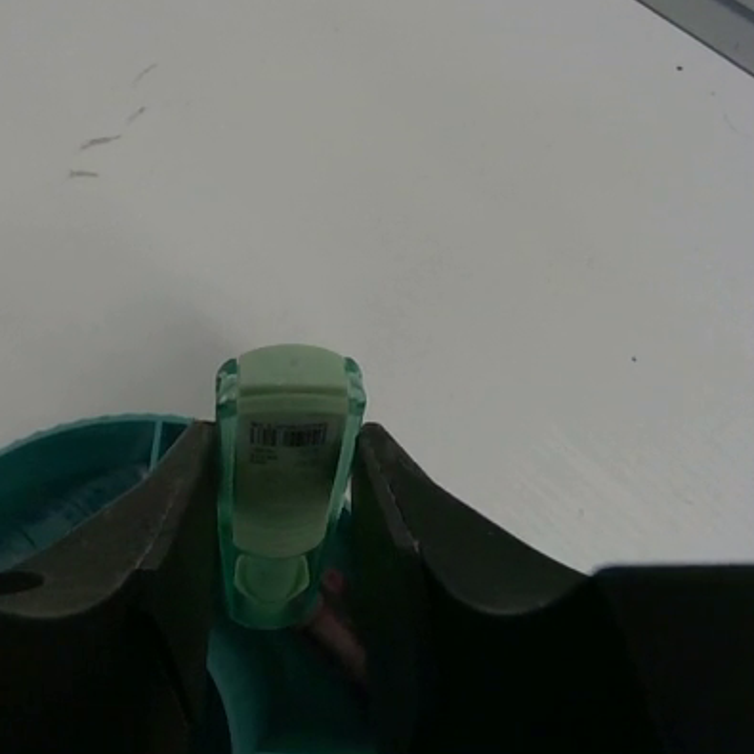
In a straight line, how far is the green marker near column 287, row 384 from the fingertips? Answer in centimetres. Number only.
2.3
